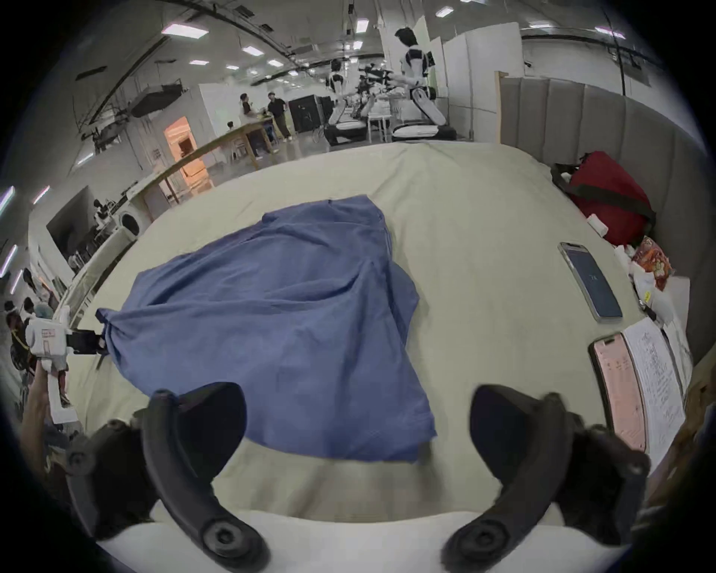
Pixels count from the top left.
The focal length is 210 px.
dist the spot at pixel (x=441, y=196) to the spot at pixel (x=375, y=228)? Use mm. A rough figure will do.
~174 millimetres
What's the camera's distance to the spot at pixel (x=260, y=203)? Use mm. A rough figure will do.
~478 millimetres
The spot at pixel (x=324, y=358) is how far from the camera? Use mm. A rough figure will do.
~175 millimetres
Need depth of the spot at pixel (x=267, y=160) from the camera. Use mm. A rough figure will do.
~3821 millimetres
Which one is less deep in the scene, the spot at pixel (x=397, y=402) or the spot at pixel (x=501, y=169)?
the spot at pixel (x=397, y=402)
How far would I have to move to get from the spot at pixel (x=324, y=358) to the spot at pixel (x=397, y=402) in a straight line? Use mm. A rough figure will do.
~71 millimetres
